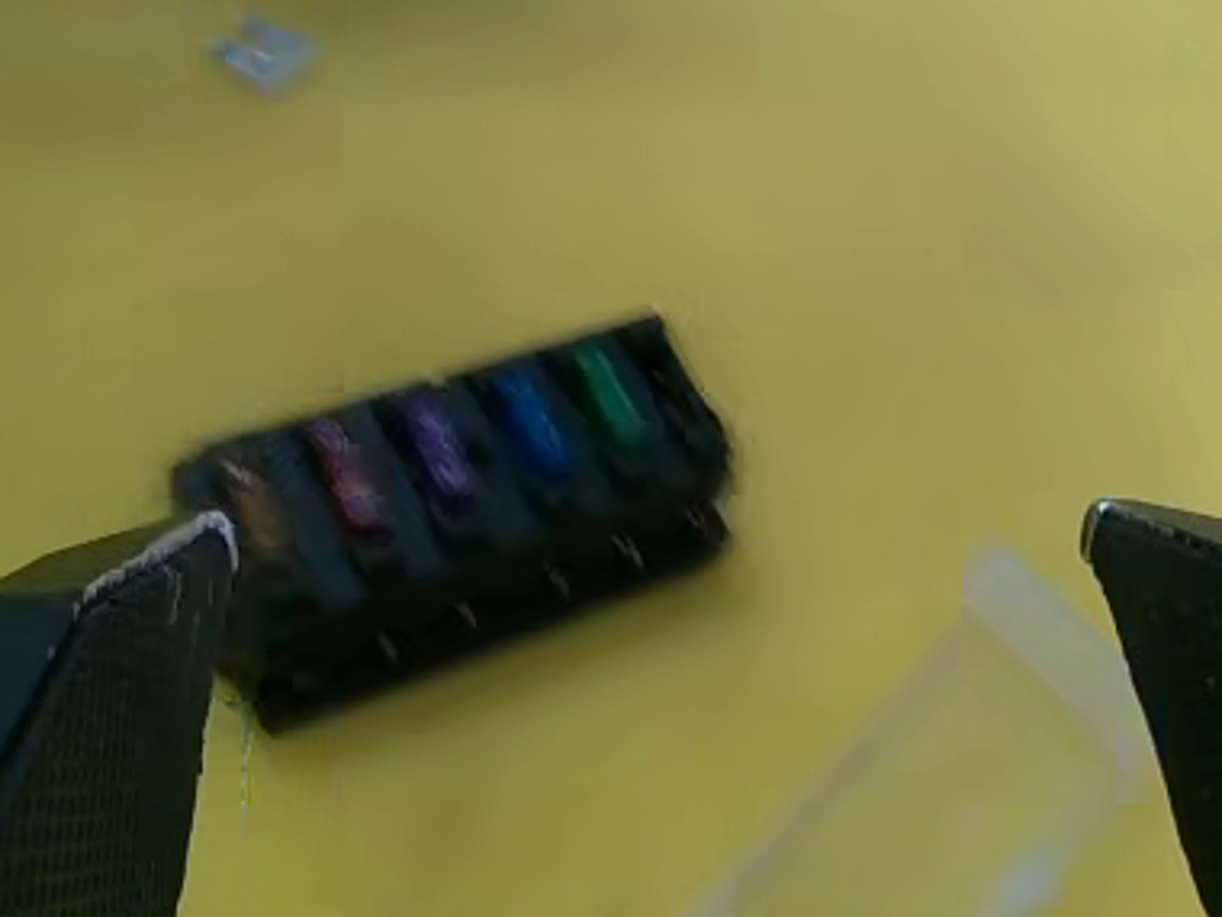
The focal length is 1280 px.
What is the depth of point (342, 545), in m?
0.194
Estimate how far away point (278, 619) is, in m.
0.187
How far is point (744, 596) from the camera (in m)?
0.235
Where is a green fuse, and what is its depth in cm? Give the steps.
Location: (619, 410)
Edges: (582, 348), (638, 445)
Span in pixels = √((638 - 582)² + (445 - 348)²) = 112 px
Real span ≈ 2.0 cm
Depth = focal length × real span / span in pixels = 1280 × 2.0 / 112 = 22.9 cm
